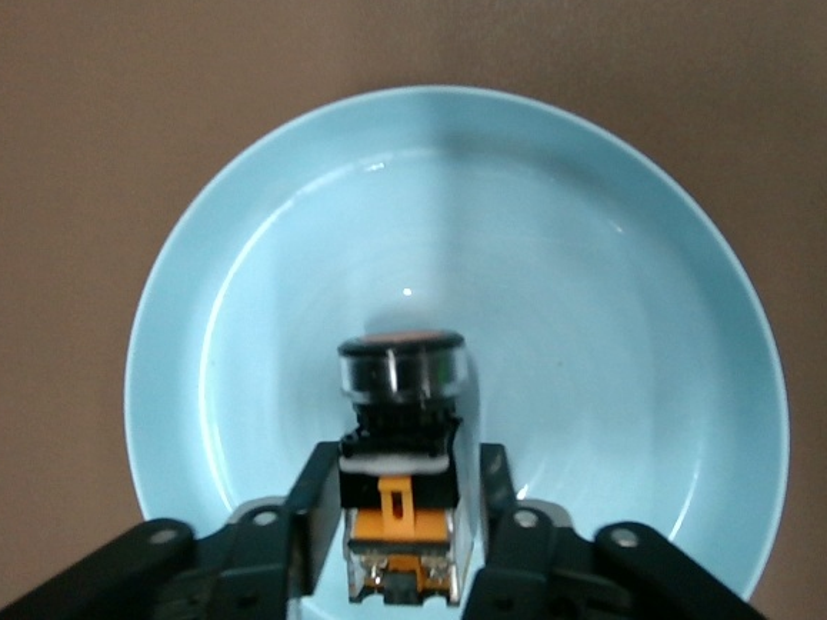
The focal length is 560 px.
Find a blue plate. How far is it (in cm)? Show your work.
Position in the image: (482, 213)
Edges: (144, 289), (777, 361)
Size in pixels = sqrt((777 - 144)^2 + (361 - 289)^2) = 637 px
Physical size ≈ 17.8 cm
Distance from the camera = focal length * physical size / size in pixels = 560 * 17.8 / 637 = 15.6 cm
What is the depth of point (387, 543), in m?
0.134
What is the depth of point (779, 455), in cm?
13.9
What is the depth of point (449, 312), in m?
0.165
